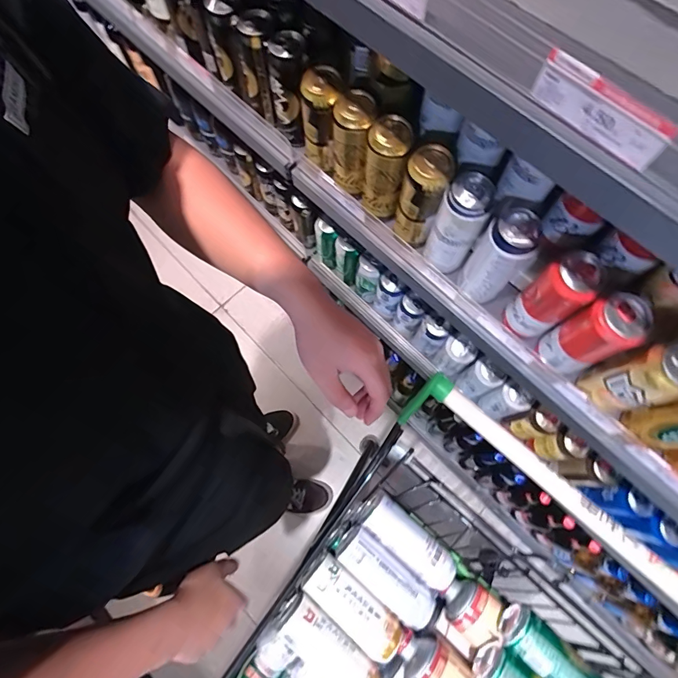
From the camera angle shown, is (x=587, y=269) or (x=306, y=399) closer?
(x=587, y=269)

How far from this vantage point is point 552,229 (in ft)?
1.75

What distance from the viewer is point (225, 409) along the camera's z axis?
0.42 metres

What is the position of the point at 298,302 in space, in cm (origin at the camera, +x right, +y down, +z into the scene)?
(-4.1, -3.8, 40.8)

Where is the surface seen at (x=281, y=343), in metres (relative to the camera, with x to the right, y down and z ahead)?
(-0.228, 0.020, 1.597)

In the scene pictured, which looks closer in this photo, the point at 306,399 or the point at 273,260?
the point at 273,260

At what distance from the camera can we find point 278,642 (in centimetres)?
63.4

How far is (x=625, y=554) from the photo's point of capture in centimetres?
49.0

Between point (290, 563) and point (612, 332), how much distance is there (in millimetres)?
1392

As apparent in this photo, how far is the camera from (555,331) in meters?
0.57

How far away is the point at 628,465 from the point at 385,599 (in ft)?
1.37

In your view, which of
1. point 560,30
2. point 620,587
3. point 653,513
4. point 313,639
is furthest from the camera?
point 620,587

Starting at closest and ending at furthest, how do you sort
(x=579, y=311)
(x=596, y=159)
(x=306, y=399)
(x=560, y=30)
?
(x=596, y=159) → (x=560, y=30) → (x=579, y=311) → (x=306, y=399)

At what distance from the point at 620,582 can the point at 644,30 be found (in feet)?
3.88

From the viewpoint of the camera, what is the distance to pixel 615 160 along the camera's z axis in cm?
30.1

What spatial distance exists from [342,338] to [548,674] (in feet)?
1.80

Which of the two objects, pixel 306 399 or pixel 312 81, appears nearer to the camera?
pixel 312 81

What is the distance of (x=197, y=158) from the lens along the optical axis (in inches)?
16.37

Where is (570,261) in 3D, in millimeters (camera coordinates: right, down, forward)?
(284, -96, 490)

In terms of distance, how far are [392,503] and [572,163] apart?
0.57 m

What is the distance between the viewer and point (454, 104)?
36.4cm

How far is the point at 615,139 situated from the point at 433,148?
0.900ft

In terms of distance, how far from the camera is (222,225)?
416 mm
